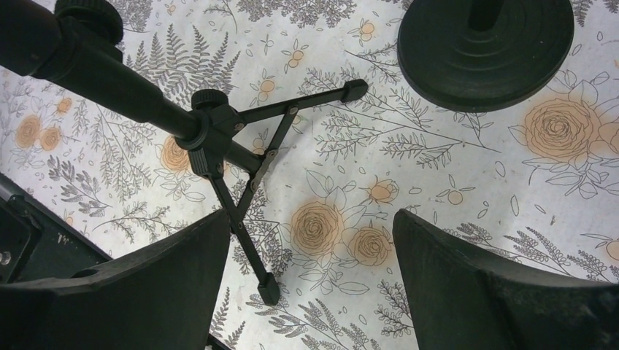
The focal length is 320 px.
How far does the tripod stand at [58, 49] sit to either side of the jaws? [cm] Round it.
That's 8 cm left.

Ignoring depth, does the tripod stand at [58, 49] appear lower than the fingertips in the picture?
No.

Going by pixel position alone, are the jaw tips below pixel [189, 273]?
No.

